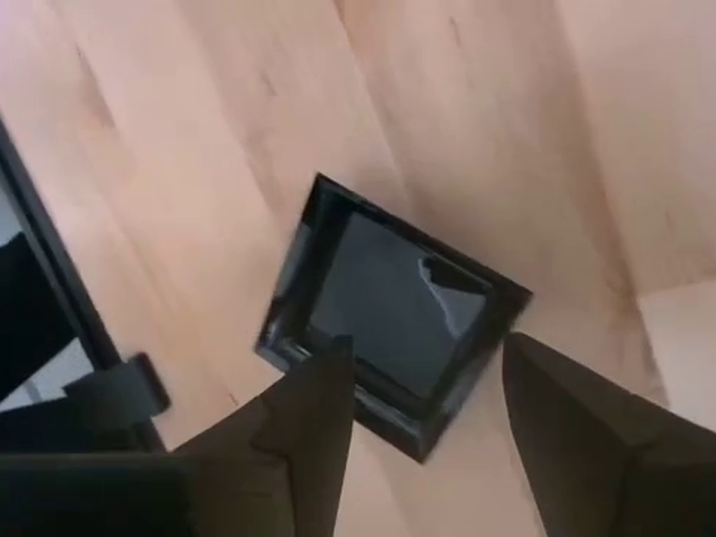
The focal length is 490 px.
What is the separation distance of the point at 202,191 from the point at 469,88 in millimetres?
96

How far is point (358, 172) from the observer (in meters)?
0.14

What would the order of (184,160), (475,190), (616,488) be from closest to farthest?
(616,488)
(475,190)
(184,160)

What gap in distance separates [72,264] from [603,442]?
21.5 cm

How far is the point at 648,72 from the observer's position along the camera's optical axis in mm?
107

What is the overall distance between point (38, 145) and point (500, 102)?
0.18m

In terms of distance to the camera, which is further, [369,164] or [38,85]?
[38,85]

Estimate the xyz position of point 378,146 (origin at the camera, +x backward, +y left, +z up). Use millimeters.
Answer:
(-139, -6, 35)

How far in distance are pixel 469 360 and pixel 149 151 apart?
0.428ft

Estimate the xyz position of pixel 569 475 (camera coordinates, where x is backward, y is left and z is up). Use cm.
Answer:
(-7.4, -3.4, -3.3)

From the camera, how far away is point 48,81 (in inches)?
7.28

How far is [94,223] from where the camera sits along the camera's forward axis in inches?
7.77

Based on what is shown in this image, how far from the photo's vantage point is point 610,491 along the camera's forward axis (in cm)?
6.3

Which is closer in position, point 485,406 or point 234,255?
point 485,406

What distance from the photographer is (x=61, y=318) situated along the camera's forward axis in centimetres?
22.1

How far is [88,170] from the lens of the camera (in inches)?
7.48

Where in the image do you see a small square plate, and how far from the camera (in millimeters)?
[391,322], 140 millimeters

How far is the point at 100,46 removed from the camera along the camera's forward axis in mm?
170
